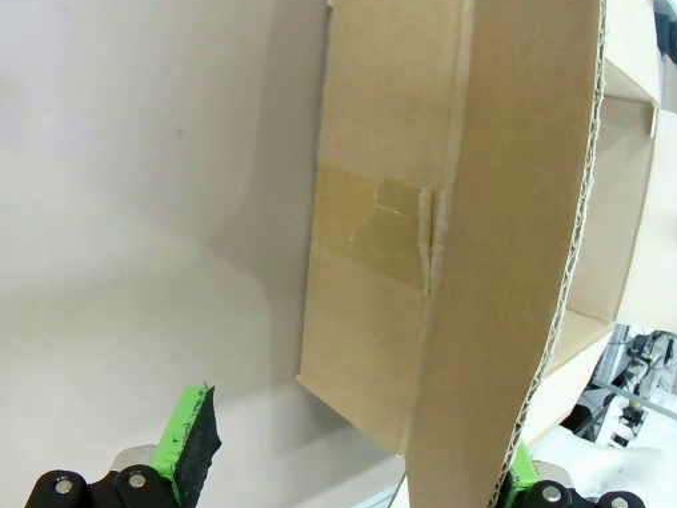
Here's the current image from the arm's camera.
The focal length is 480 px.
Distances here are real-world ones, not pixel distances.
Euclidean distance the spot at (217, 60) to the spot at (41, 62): 9.1 centimeters
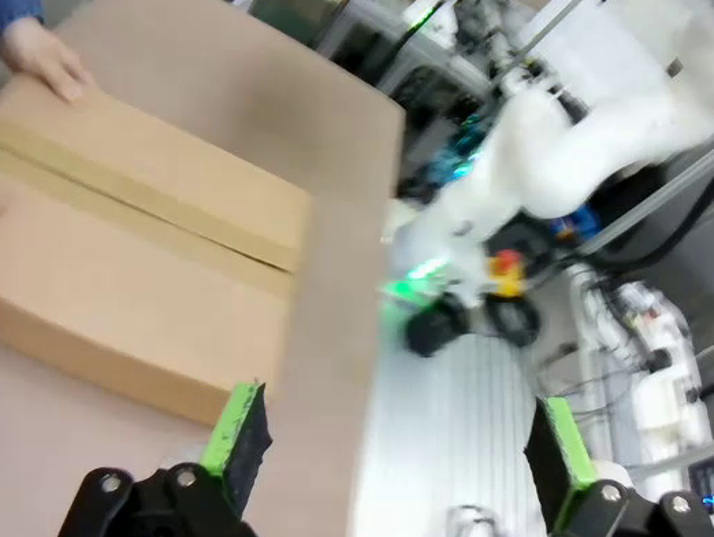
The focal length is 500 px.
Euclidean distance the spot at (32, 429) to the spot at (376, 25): 158.4 centimeters
